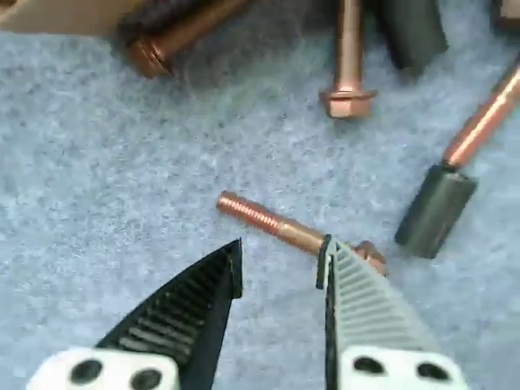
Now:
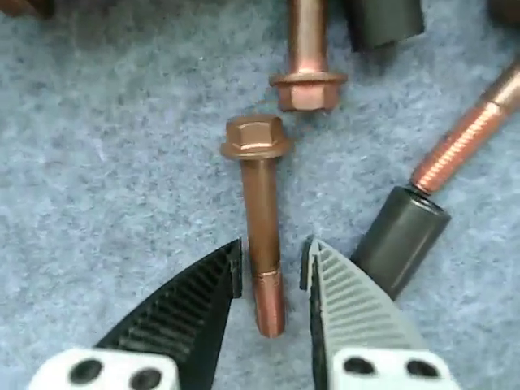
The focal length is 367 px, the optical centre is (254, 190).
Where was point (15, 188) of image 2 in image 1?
[145, 197]
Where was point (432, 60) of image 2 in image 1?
[453, 67]
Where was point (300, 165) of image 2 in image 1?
[358, 157]
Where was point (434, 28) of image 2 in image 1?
[453, 43]
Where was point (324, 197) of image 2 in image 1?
[377, 179]
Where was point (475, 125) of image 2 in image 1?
[490, 111]
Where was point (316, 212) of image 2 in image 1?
[372, 192]
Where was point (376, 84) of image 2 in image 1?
[411, 90]
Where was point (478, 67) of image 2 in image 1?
[490, 67]
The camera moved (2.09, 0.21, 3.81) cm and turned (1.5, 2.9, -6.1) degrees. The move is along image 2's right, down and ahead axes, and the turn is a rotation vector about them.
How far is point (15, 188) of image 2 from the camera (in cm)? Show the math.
Same point in image 1: (145, 197)
Lens distortion: small
Corrected for the turn = (145, 197) rotated by (-1.5, -2.9, 6.1) degrees = (124, 194)
Shift in x = 124 - 15 = 109 px
Pixels from centre = 124 - 254 = -130 px
Depth = (focal length * move right - pixels from centre * move ahead) / shift = (367 * 2.09 - (-130) * 3.81) / 109 = (767.03 - (-495.3)) / 109 = 1262.33 / 109 = 11.6 cm
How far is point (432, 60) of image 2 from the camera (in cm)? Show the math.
Same point in image 1: (453, 67)
Lens distortion: small
Corrected for the turn = (453, 67) rotated by (-1.5, -2.9, 6.1) degrees = (439, 101)
Shift in y = 101 - 60 = 41 px
Pixels from centre = 101 - 190 = -89 px
Depth = (focal length * move down - pixels from centre * move ahead) / shift = (367 * 0.21 - (-89) * 3.81) / 41 = (77.07 - (-339.09)) / 41 = 416.16 / 41 = 10.2 cm
